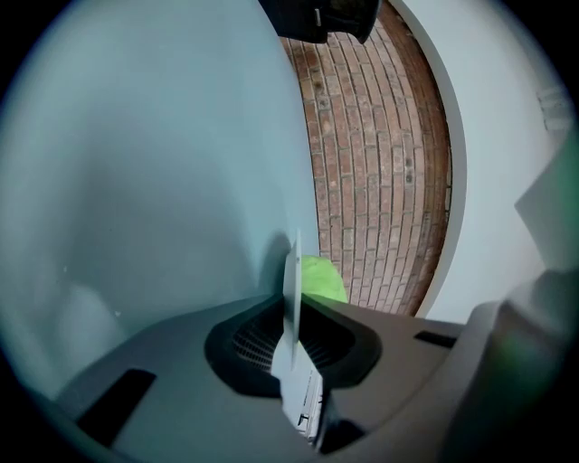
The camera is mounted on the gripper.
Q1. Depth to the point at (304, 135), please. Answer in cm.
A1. 43

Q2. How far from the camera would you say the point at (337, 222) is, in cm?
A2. 61

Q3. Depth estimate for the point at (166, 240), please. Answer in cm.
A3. 5

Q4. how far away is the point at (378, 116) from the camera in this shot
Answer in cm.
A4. 41

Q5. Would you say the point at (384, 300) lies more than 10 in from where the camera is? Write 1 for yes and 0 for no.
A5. 1

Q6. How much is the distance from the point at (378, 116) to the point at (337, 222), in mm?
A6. 506

